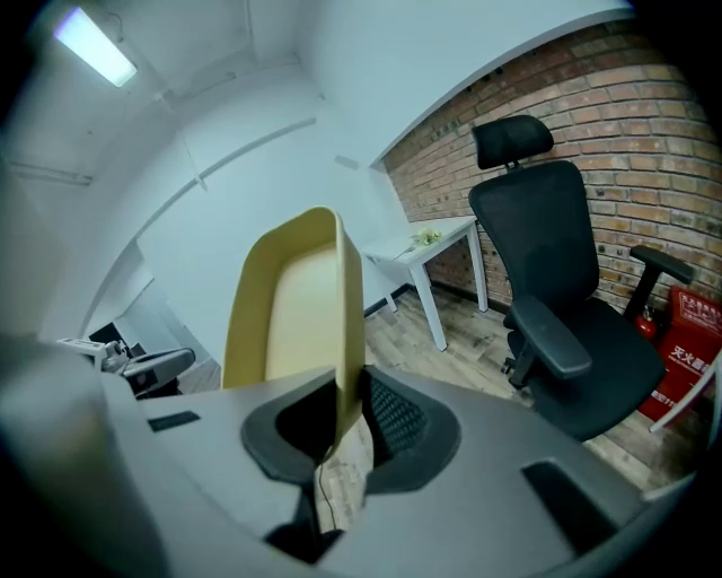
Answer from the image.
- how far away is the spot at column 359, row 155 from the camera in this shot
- approximately 137cm
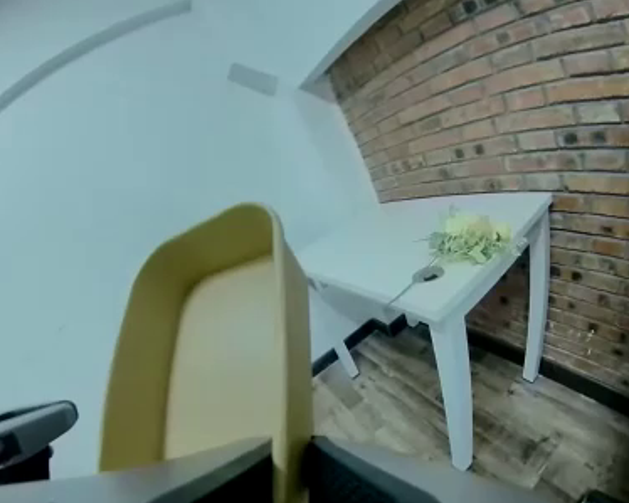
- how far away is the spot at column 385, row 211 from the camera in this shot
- approximately 114cm
